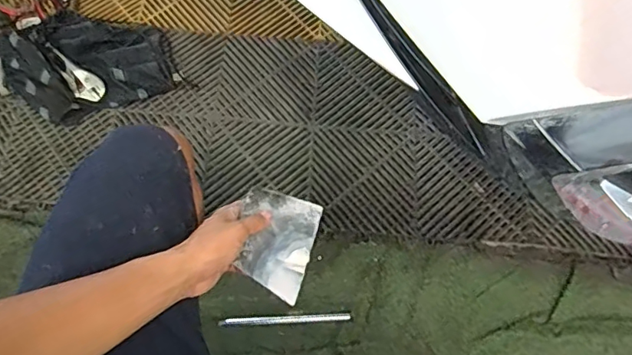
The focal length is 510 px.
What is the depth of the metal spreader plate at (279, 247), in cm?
62.8
